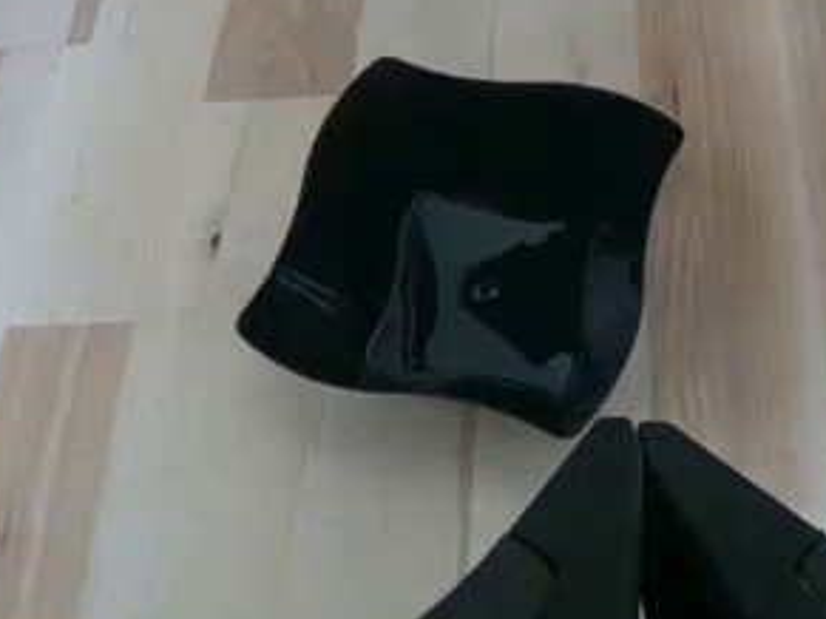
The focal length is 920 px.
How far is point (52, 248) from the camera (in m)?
0.266
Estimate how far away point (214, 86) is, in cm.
28.6
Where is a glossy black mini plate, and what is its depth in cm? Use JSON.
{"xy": [449, 291], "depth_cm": 24.8}
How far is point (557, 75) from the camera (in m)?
0.277
